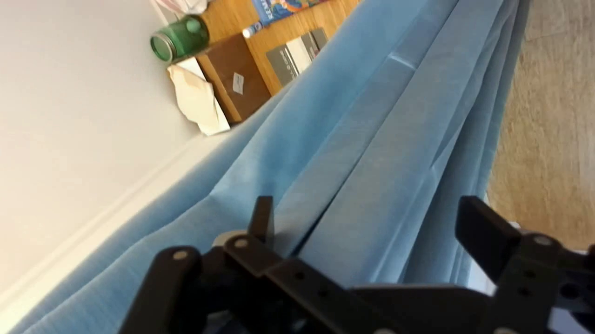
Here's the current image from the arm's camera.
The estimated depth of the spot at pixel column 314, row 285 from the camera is 0.09 m.
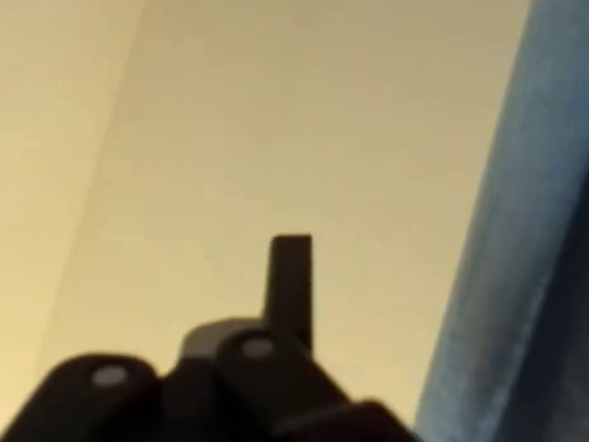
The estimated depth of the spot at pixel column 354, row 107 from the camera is 0.87 m.
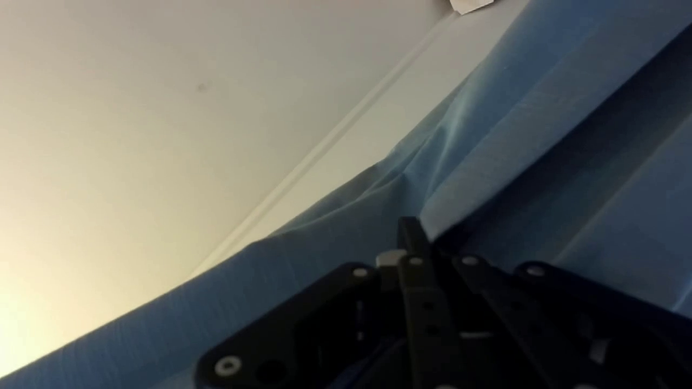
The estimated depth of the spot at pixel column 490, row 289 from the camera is 0.10 m.
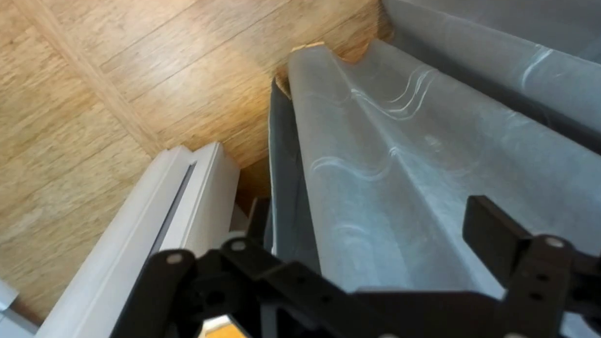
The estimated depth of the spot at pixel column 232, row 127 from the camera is 1.27 m.
